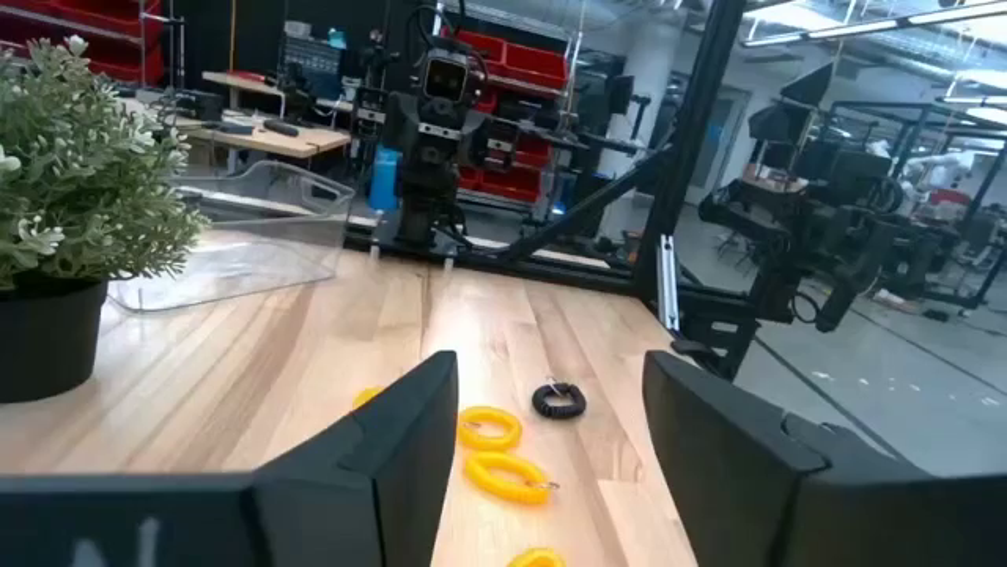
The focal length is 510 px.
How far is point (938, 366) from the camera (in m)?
3.89
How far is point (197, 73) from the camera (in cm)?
375.4
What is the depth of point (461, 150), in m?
0.56
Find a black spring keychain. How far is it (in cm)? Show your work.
Position in the image: (557, 388)
Opposite edges: (532, 401), (586, 401)
Span in pixels = 586 - 532 = 54 px
Physical span ≈ 5.2 cm
Distance from the camera = focal length * physical span / span in pixels = 510 * 5.2 / 54 = 49.1 cm
